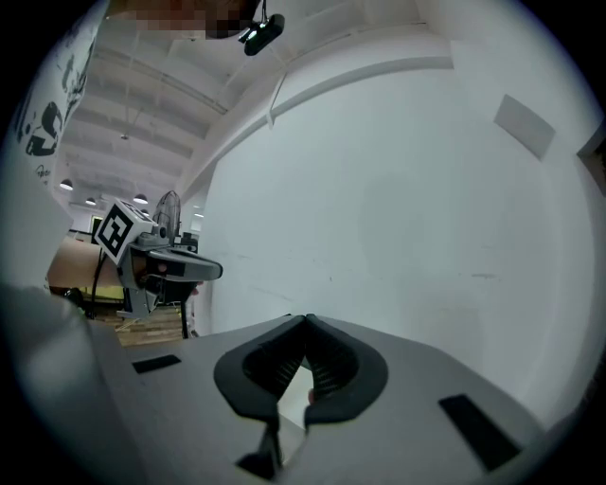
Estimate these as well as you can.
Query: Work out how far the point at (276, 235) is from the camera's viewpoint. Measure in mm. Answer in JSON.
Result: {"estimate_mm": 713}
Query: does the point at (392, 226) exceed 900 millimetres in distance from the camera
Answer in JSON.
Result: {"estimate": false}
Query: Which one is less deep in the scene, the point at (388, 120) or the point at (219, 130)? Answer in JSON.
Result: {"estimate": "point at (388, 120)"}
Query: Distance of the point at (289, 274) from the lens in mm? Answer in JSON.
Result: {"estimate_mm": 628}
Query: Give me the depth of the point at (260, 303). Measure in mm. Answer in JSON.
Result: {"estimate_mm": 707}
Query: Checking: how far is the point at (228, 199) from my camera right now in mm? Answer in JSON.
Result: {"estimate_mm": 1125}
